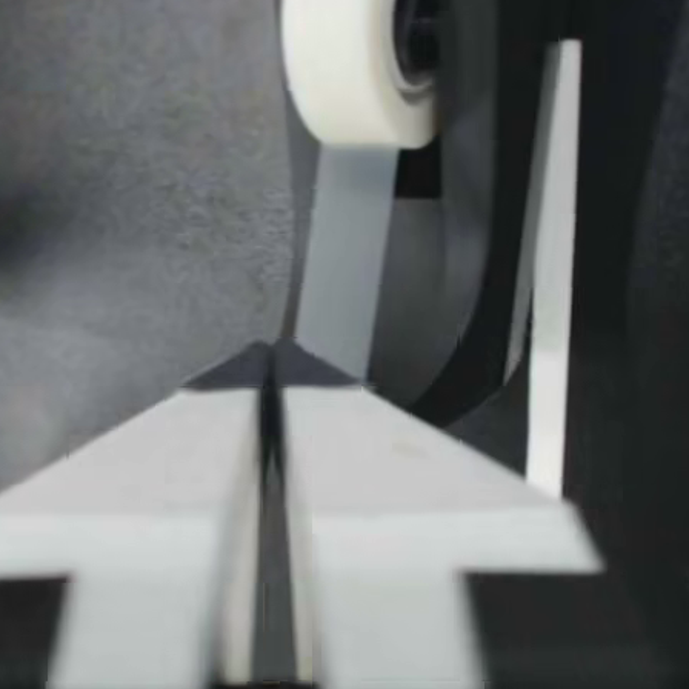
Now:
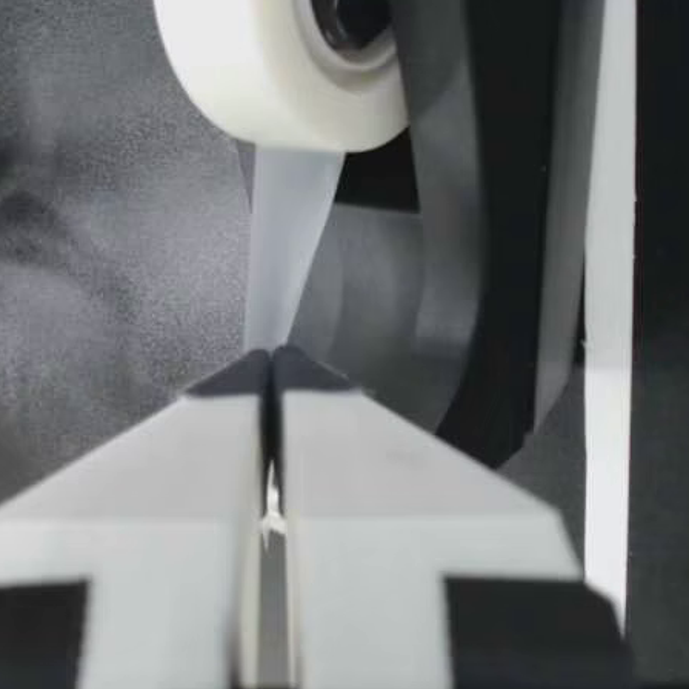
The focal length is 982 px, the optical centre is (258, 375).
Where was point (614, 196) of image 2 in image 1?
[558, 217]
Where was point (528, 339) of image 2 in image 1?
[508, 305]
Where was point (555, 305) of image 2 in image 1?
[521, 289]
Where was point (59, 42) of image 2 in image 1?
[77, 107]
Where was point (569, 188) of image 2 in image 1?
[533, 203]
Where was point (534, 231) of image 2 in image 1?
[516, 222]
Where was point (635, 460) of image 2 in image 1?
[570, 423]
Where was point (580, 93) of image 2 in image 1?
[542, 135]
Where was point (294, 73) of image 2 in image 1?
[376, 78]
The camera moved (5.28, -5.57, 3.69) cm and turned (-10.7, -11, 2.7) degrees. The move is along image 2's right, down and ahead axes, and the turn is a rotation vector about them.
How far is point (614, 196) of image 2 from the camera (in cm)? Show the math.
Same point in image 1: (558, 217)
Lens distortion: small
Without the rotation = (558, 217) rotated by (10.7, 11, -2.7) degrees = (790, -24)
Disparity in y = -24 - 196 = -220 px
Pixels from centre = -24 - 375 = -399 px
Depth = (focal length * move down - pixels from centre * move ahead) / disparity = (982 * (-5.57) - (-399) * 3.69) / (-220) = (-5469.74 - (-1472.31)) / (-220) = -3997.43 / (-220) = 18.2 cm
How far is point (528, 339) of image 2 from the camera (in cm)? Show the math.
Same point in image 1: (508, 305)
Lens distortion: small
Without the rotation = (508, 305) rotated by (10.7, 11, -2.7) degrees = (726, 85)
Disparity in y = 85 - 339 = -254 px
Pixels from centre = 85 - 375 = -290 px
Depth = (focal length * move down - pixels from centre * move ahead) / disparity = (982 * (-5.57) - (-290) * 3.69) / (-254) = (-5469.74 - (-1070.1)) / (-254) = -4399.64 / (-254) = 17.3 cm
